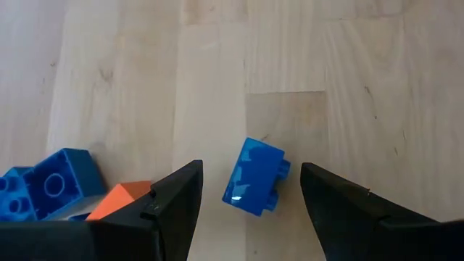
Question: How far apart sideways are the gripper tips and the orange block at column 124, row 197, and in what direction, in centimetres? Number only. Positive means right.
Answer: -6.4

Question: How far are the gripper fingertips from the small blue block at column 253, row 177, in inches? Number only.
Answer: 0.2

